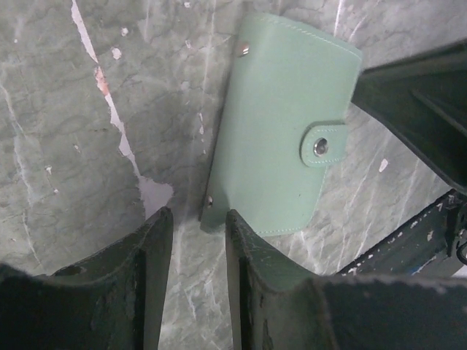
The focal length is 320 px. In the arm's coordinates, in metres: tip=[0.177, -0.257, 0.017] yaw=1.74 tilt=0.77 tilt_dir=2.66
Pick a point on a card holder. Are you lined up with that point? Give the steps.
Card holder: pixel (297, 65)
Going straight down, the gripper lands at: (187, 205)
Offset right in the picture ≈ 0.048 m
Offset up in the picture ≈ 0.068 m
Picture right, in the arm's axes = (cos(yaw), sin(yaw)) = (cos(1.74), sin(1.74)) = (-0.168, 0.986)
Picture up, in the arm's axes = (-sin(yaw), cos(yaw)) = (-0.986, -0.168)
Move = offset right * picture right + offset up * picture up = 0.048 * (-0.168, 0.986) + 0.068 * (-0.986, -0.168) = (-0.075, 0.036) m
New position = tip + move = (0.177, -0.257) + (-0.075, 0.036) = (0.102, -0.221) m
Distance to move = sqrt((-0.075)^2 + 0.036^2) = 0.083 m
Lined up (within 0.02 m)? 0.083 >= 0.02, so no
